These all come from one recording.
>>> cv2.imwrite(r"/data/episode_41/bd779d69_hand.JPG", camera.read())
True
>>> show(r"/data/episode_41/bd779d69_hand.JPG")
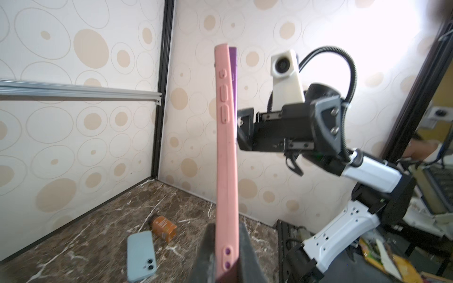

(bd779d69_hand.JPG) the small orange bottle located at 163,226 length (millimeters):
98
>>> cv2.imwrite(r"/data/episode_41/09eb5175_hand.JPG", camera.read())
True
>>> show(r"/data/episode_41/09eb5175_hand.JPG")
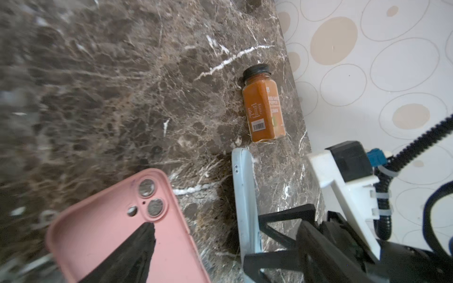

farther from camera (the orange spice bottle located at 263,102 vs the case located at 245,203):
orange spice bottle
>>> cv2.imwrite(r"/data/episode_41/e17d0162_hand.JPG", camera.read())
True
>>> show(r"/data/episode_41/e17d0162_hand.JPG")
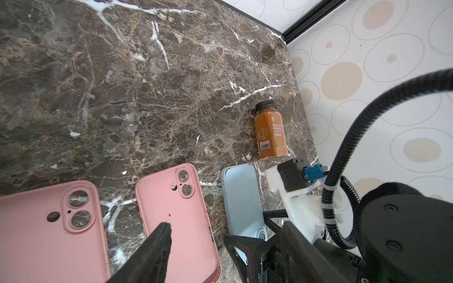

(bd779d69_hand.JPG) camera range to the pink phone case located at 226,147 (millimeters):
84
